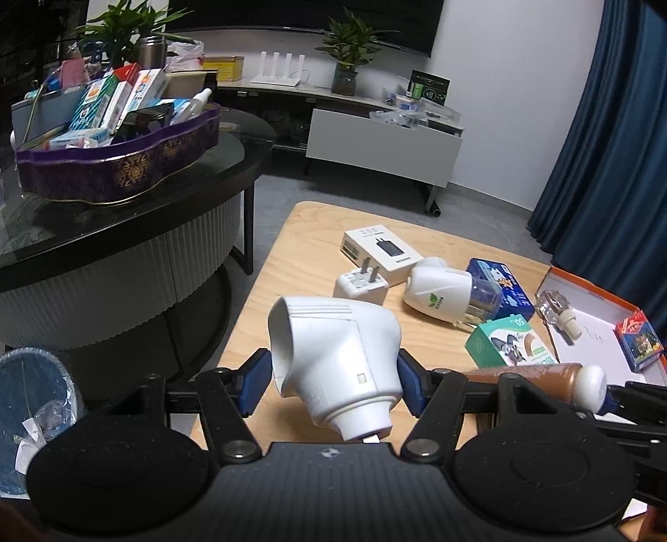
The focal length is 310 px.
(1) Find the distance between the orange-rimmed box at x=592, y=292 and the camera. No need to be exact.
Solution: About 336 millimetres from the camera.
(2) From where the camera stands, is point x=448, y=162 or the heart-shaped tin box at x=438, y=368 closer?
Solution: I can't answer that: there isn't a heart-shaped tin box in the photo.
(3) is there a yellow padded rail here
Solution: No
